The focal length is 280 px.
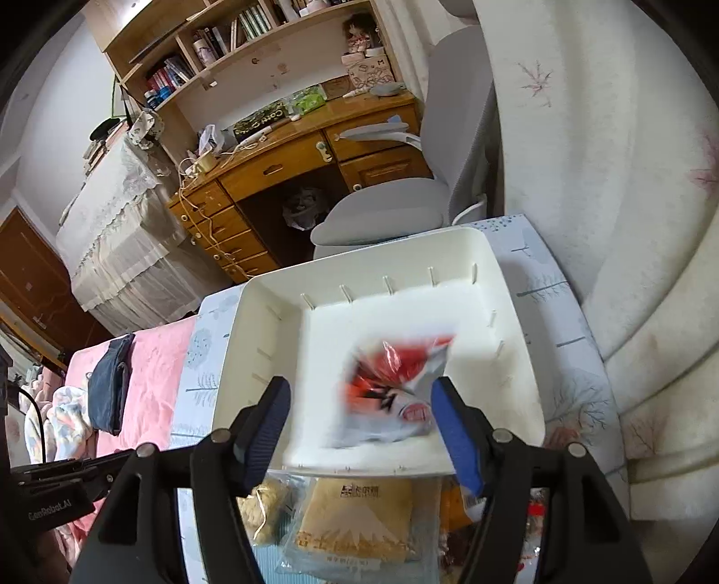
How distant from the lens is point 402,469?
247mm

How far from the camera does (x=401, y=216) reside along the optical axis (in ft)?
1.475

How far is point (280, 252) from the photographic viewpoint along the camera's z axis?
1401 millimetres

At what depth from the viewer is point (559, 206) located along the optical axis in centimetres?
29.3

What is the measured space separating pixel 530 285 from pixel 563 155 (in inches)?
7.20

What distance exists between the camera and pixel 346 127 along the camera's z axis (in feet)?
2.697

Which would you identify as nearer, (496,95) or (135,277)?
(496,95)

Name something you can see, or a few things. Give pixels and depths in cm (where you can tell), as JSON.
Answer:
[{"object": "tan packet", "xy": [359, 517], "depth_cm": 19.7}, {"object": "white tray", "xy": [242, 342], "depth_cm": 32.7}, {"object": "red-and-white snack packet", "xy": [391, 386]}]

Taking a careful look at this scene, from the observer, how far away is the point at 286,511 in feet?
0.820

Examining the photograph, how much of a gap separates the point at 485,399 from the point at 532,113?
0.353m

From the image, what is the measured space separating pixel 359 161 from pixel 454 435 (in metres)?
1.053

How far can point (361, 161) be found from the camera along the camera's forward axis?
945 mm

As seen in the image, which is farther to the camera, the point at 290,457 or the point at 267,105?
the point at 267,105

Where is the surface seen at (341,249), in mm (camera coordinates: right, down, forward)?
(-33, -104, 465)

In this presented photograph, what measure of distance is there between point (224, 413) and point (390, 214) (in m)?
0.398

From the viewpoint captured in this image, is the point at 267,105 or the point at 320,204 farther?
the point at 320,204

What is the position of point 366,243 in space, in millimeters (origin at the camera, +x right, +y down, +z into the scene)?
(11, -110, 451)

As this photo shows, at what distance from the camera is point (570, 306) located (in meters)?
0.282
